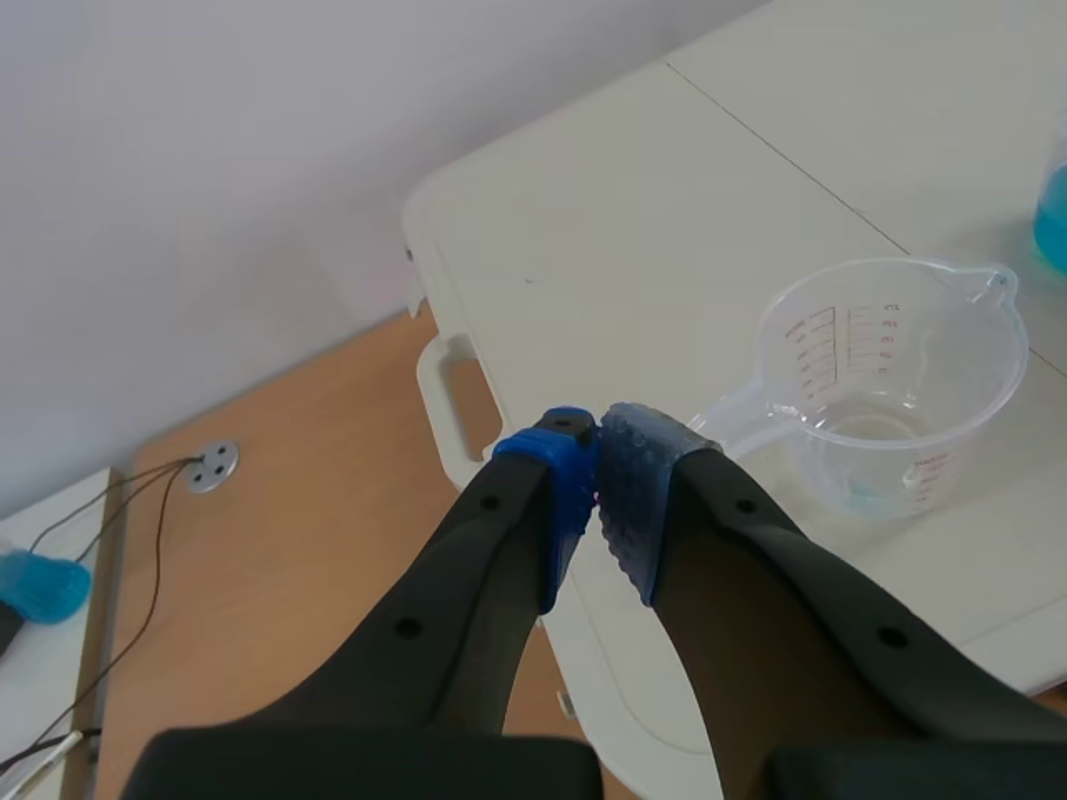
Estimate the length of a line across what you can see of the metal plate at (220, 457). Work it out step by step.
Physical size ≈ 7.1 cm
Edge pixels: (189, 489), (234, 444)
Size in the image = sqrt((234 - 189)^2 + (489 - 444)^2) = 64 px
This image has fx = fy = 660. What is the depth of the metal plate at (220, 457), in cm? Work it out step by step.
Depth = focal length * physical size / size in the image = 660 * 7.1 / 64 = 73.2 cm
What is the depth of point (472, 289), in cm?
47.5
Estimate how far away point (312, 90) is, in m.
0.634
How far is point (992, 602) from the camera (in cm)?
26.1
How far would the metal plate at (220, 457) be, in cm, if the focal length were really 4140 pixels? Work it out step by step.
Depth = focal length * physical size / size in the image = 4140 * 7.1 / 64 = 459.3 cm
